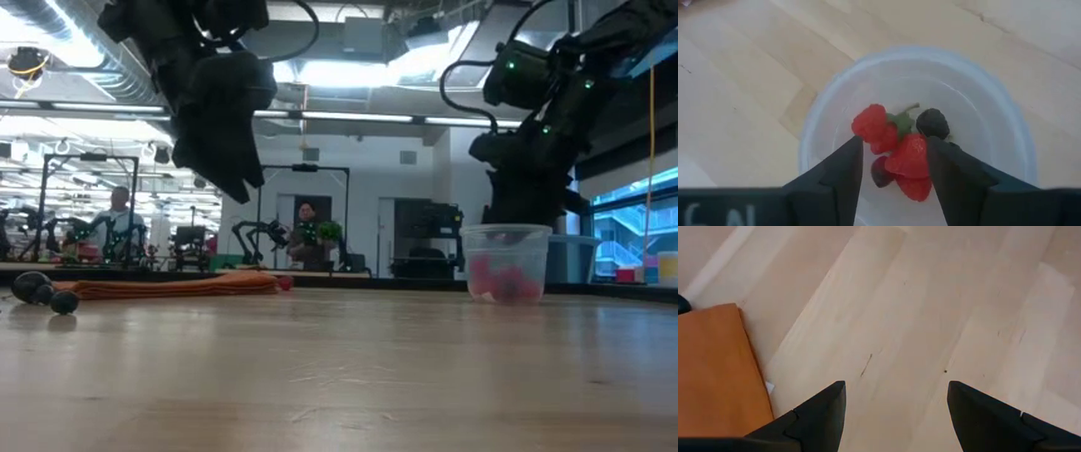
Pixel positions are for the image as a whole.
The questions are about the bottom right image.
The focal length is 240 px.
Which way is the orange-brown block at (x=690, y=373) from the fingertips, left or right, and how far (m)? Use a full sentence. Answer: In the left-right direction, the orange-brown block at (x=690, y=373) is displaced from the claw by 0.150 m left.
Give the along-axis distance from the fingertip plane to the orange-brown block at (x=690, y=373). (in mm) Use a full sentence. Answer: Moving straight along its axis, the tool tip reaches the level of the orange-brown block at (x=690, y=373) after 71 mm.
